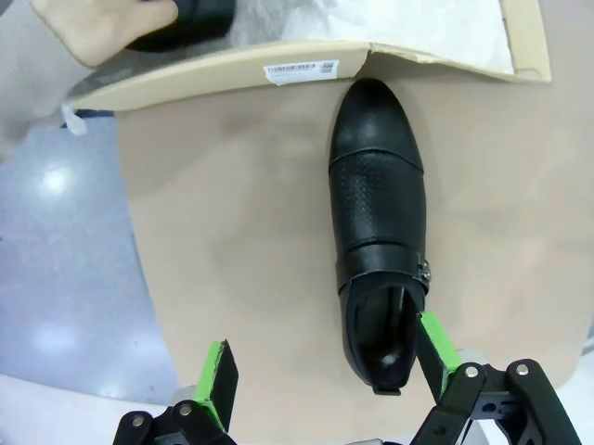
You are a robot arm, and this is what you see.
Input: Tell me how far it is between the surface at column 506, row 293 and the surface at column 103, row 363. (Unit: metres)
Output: around 1.800 metres
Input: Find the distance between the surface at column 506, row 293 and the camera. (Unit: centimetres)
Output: around 34.4 centimetres
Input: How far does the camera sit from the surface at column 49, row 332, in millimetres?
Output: around 1419 millimetres
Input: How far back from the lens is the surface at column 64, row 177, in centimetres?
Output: around 117.1 centimetres
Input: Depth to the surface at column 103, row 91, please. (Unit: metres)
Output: around 0.179 metres
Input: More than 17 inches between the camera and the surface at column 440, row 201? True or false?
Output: false
